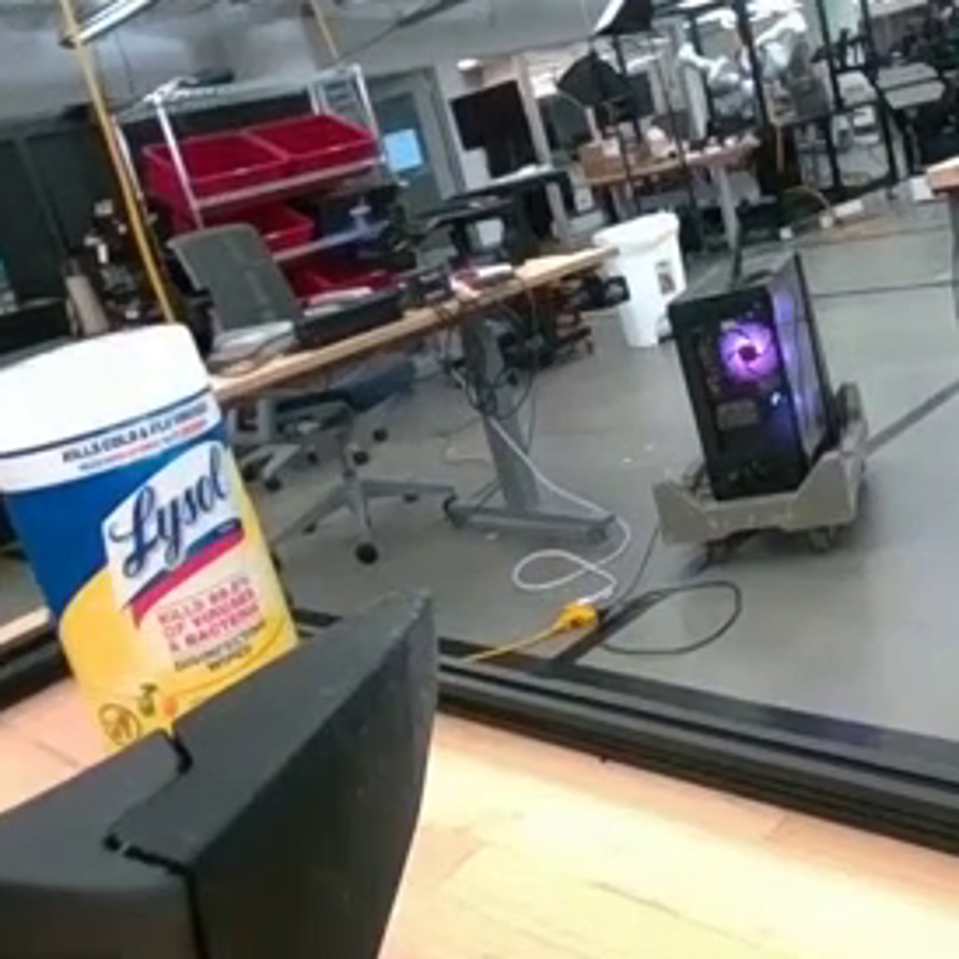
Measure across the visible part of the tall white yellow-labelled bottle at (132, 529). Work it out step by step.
Physical size: about 9.8 cm
Opposite edges: (33, 567), (242, 488)
Size in the image = sqrt((242 - 33)^2 + (567 - 488)^2) = 223 px
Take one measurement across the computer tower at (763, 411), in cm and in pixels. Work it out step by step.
Physical size: about 47.8 cm
Opposite edges: (735, 287), (782, 492)
Size in the image = sqrt((782 - 735)^2 + (492 - 287)^2) = 210 px
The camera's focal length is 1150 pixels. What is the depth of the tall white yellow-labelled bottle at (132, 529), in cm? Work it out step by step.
Distance from the camera = focal length * physical size / size in the image = 1150 * 9.8 / 223 = 50.5 cm
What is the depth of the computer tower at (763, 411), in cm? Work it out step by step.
Distance from the camera = focal length * physical size / size in the image = 1150 * 47.8 / 210 = 261.8 cm
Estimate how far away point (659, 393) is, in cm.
412.5
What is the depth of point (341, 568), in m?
3.290
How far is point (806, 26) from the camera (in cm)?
480.7
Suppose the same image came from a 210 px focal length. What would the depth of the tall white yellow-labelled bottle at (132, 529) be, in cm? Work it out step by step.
Distance from the camera = focal length * physical size / size in the image = 210 * 9.8 / 223 = 9.2 cm
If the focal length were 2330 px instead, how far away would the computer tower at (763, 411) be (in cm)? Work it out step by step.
Distance from the camera = focal length * physical size / size in the image = 2330 * 47.8 / 210 = 530.4 cm
